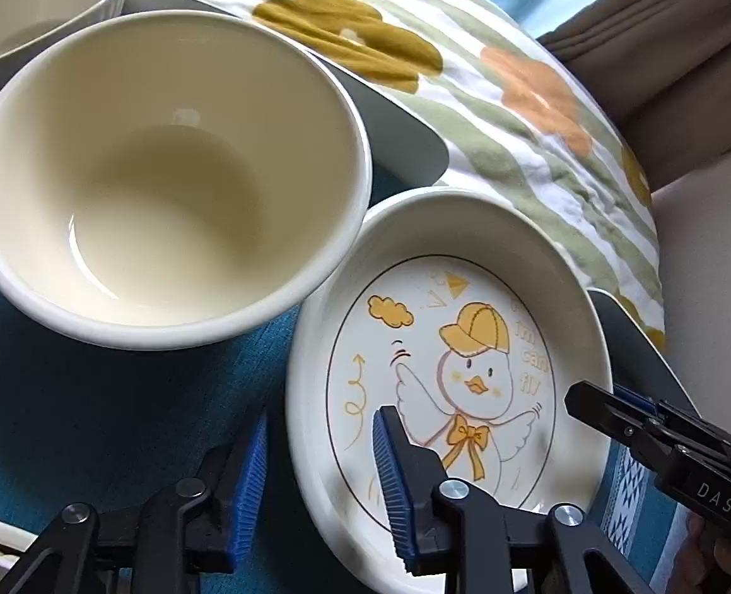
| lens-to-surface at (294,492) distance (mm) | 127 |
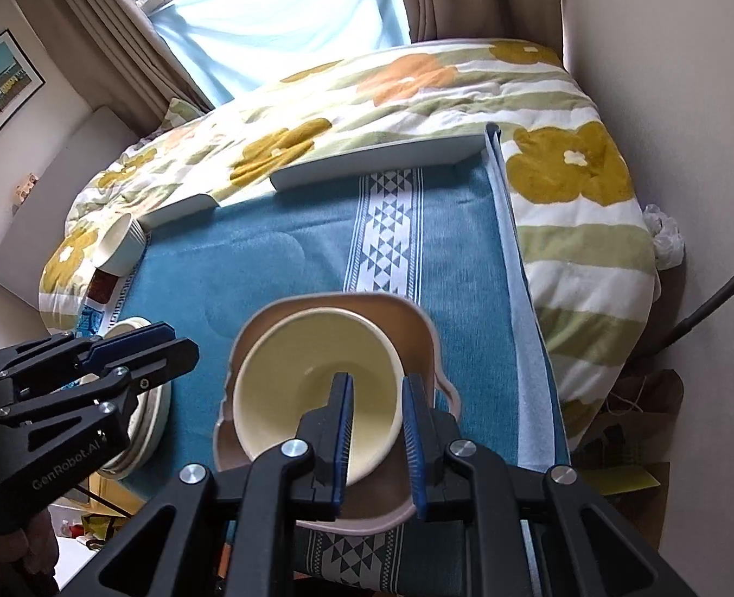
| lens-to-surface at (262,246) distance (mm) | 368 |
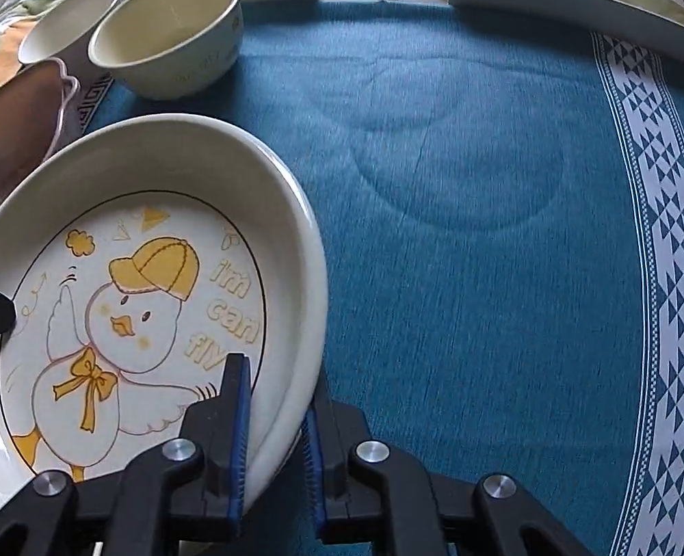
| lens-to-surface at (375,359) distance (mm) | 190 |
